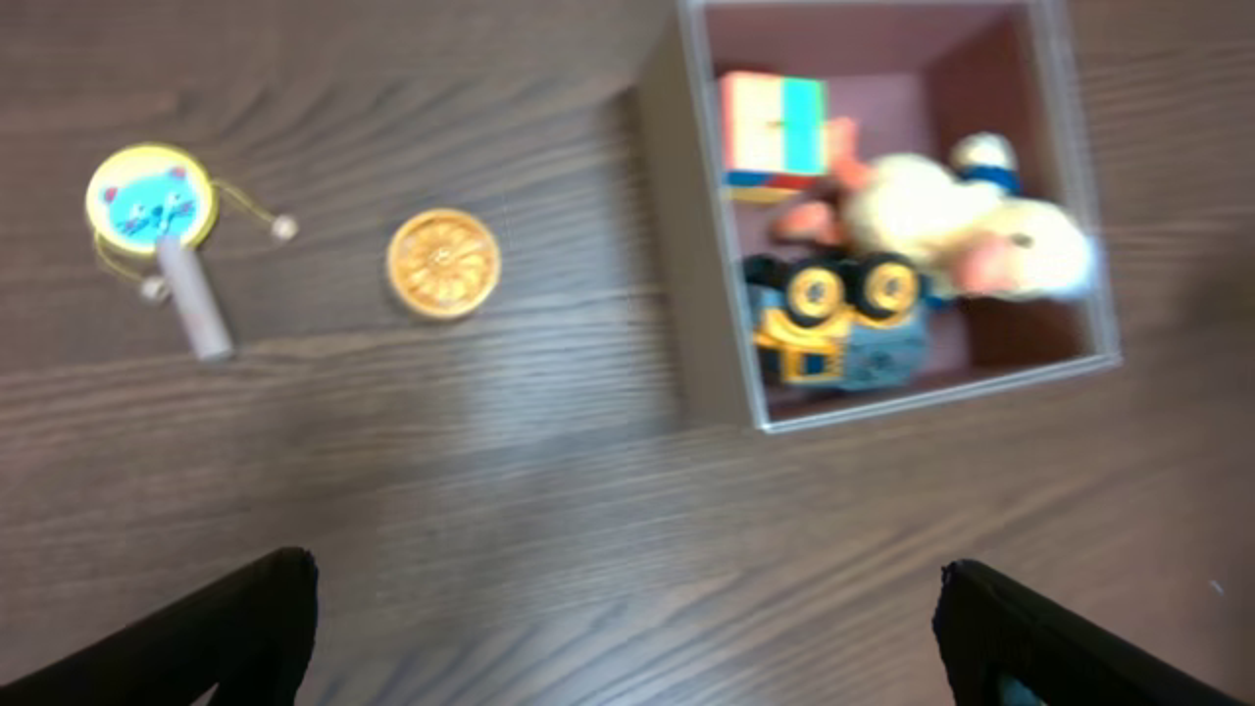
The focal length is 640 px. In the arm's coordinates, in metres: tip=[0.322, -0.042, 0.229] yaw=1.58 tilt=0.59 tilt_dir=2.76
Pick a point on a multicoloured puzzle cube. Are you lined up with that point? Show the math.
Multicoloured puzzle cube: at (773, 104)
Where the gripper would land: (510, 457)
Gap right in the image ≈ 0.119 m
Gap up in the image ≈ 0.175 m
Image right, in the arm's axes = (cos(yaw), sin(yaw)) = (cos(1.58), sin(1.58)) = (-0.009, 1.000)
Image up, in the arm's axes = (-sin(yaw), cos(yaw)) = (-1.000, -0.009)
Move = gap right · image right + gap up · image up = 0.119 · (-0.009, 1.000) + 0.175 · (-1.000, -0.009) = (-0.176, 0.117) m
Goal = tip + move = (0.322, -0.042) + (-0.176, 0.117) = (0.146, 0.075) m
Distance to move = √((-0.176)² + 0.117²) = 0.211 m
Lined up (within 0.02 m)? 0.211 ≥ 0.02, so no
